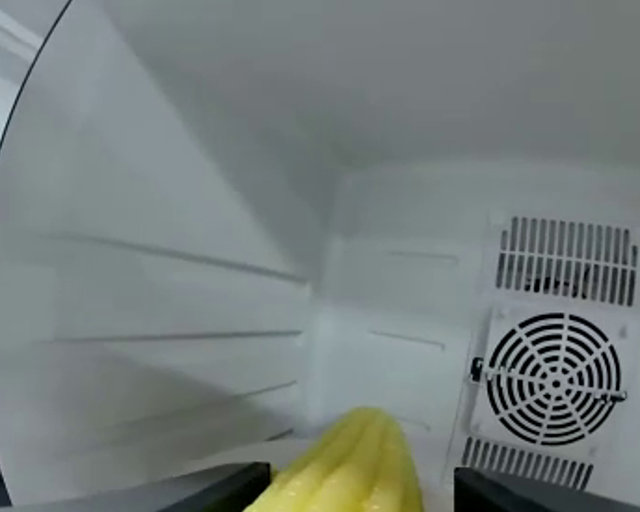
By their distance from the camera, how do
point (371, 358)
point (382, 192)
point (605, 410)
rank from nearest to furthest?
point (605, 410) < point (371, 358) < point (382, 192)

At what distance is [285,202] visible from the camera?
0.631 feet

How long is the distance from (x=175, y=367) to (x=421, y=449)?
165 millimetres

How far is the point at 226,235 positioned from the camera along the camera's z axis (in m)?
0.159

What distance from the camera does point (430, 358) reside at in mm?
167

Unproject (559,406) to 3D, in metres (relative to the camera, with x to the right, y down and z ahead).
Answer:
(0.134, 0.076, 0.108)

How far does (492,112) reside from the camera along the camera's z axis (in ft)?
0.442

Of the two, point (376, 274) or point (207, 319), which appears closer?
point (207, 319)

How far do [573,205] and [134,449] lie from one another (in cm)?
27.5

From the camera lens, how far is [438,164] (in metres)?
0.189

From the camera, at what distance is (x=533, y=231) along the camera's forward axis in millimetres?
148

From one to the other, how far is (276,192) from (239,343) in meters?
0.097

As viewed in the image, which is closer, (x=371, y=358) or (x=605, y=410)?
(x=605, y=410)

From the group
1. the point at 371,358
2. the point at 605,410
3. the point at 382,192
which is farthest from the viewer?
the point at 382,192

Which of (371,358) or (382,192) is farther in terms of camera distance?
(382,192)

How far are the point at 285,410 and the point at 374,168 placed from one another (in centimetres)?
19.3

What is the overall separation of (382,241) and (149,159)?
5.91 inches

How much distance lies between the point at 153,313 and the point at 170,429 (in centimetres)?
6.0

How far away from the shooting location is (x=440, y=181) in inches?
7.40

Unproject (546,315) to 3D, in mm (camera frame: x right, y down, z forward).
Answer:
(127, 27, 127)

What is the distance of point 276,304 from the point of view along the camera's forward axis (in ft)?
0.615

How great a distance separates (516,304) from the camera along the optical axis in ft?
0.468

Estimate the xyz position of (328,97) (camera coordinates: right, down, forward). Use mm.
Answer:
(3, -87, 154)
